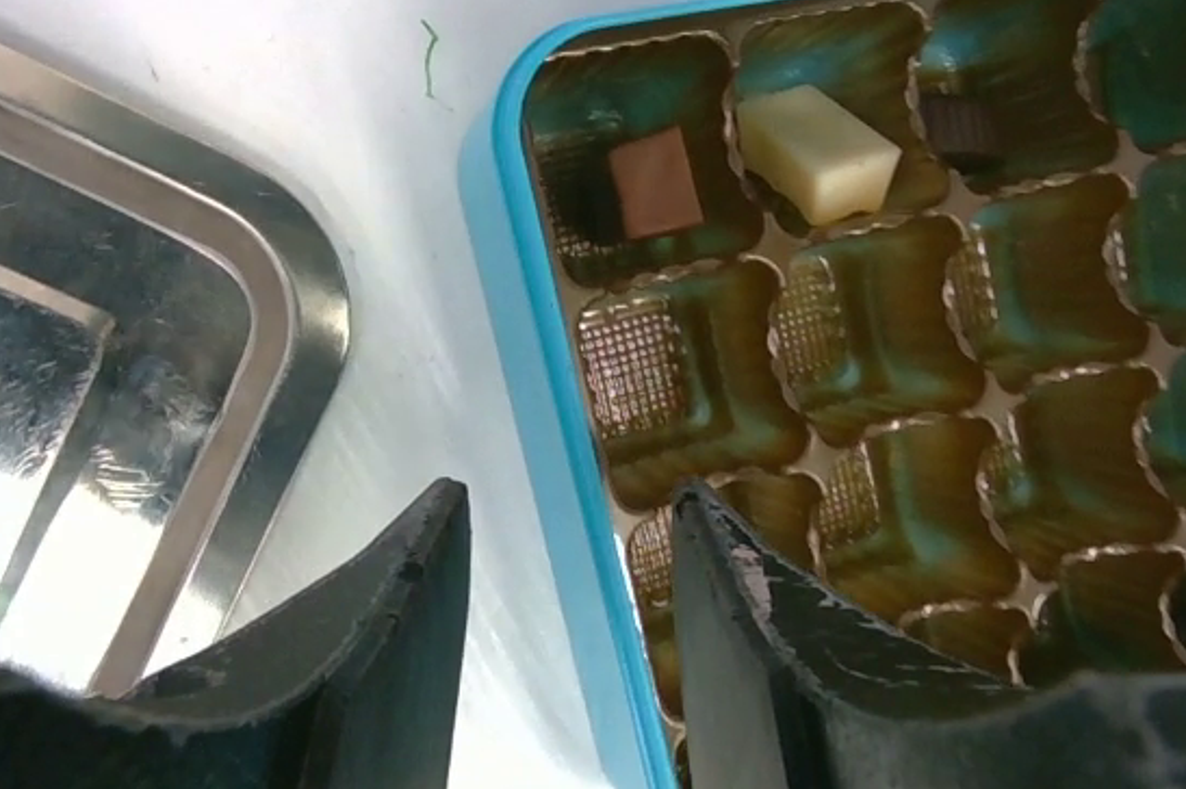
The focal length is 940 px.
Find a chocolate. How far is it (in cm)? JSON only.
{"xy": [651, 170], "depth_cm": 18.6}
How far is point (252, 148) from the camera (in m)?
0.202
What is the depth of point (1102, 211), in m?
0.206
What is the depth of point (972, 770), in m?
0.043
